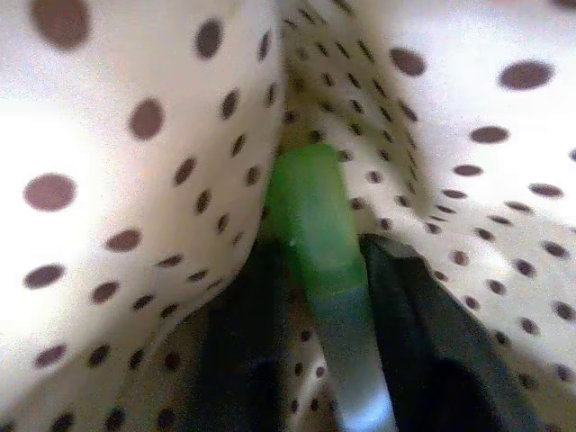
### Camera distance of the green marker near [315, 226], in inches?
~3.2 in.

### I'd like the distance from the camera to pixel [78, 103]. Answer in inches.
~1.8 in.

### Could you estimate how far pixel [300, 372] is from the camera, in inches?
~3.9 in.

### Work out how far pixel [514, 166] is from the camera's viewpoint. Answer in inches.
~2.6 in.

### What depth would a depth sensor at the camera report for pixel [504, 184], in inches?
~2.8 in.

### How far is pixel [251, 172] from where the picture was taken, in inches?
~2.7 in.

